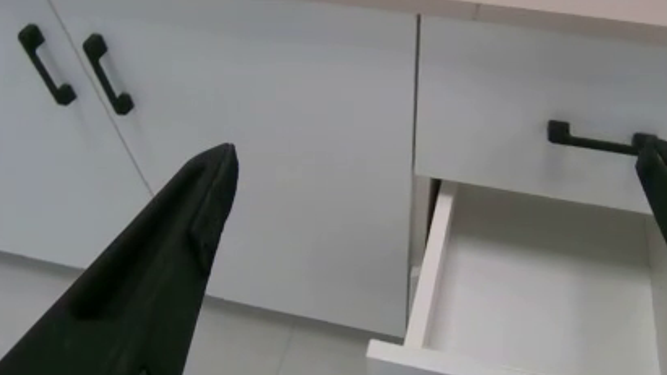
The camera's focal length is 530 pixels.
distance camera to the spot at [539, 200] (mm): 788
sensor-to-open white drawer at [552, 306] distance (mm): 681
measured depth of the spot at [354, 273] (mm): 810
